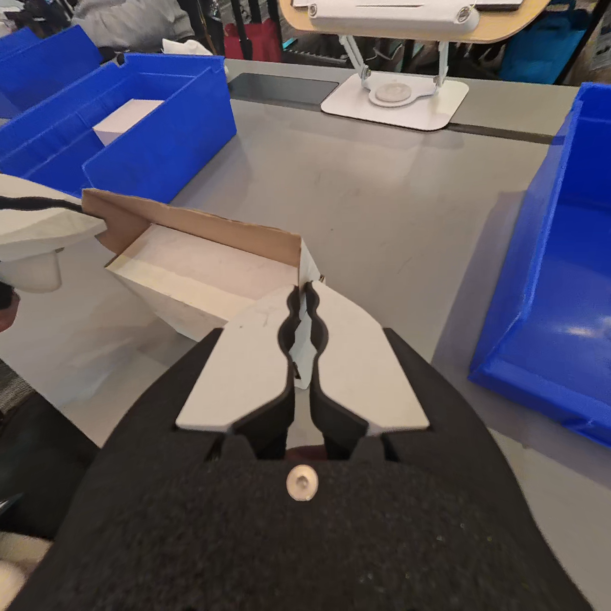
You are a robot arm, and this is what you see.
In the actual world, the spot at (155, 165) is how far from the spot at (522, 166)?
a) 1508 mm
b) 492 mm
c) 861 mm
b) 492 mm
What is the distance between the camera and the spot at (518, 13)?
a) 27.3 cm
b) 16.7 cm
a) 27.3 cm
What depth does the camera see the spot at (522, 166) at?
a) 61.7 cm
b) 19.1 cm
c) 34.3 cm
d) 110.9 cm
c) 34.3 cm
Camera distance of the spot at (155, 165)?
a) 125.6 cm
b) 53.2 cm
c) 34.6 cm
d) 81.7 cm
c) 34.6 cm
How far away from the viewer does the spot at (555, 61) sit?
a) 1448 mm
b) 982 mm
a) 1448 mm
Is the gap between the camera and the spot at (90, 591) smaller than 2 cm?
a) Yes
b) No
b) No
